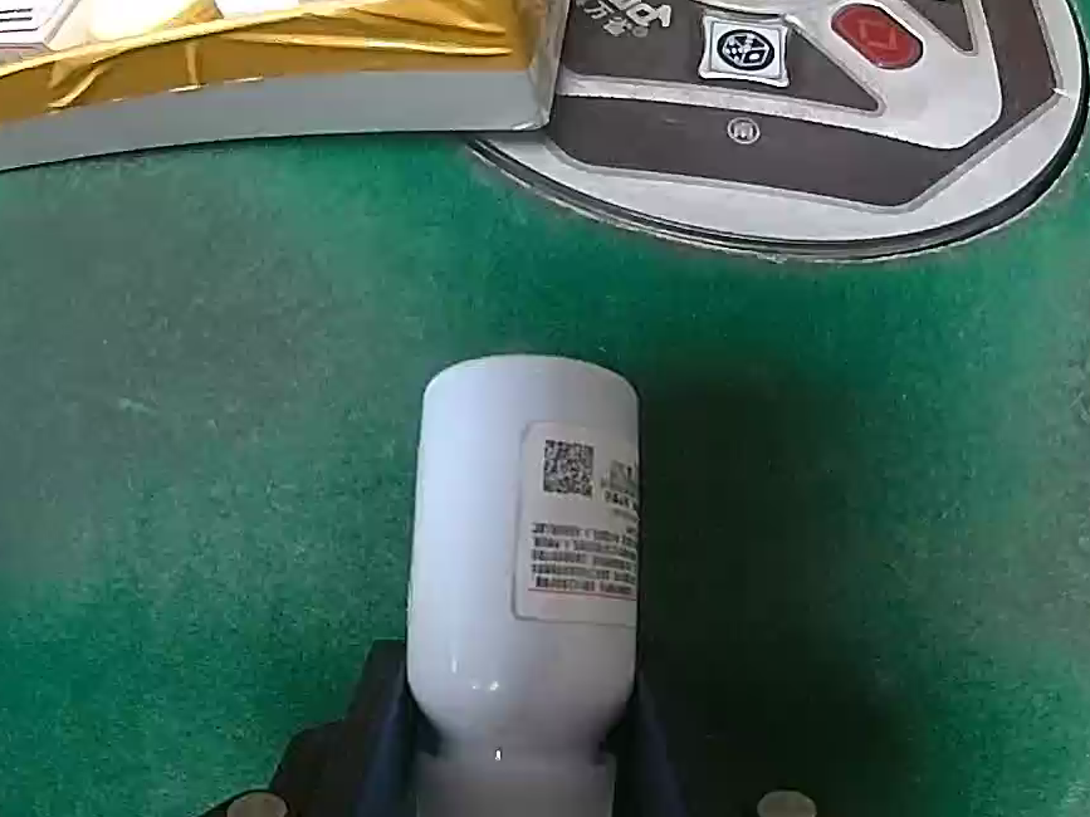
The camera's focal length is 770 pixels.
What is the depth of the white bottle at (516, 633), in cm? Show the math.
Actual size ≈ 3.2 cm
Endpoints: (407, 630), (635, 638)
Size in pixels = √((635 - 407)² + (638 - 630)²) = 228 px
Distance from the camera = focal length × actual size / size in pixels = 770 × 3.2 / 228 = 10.8 cm
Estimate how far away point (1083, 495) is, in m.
0.12
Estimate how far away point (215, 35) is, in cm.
11.3
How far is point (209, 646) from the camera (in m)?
0.14
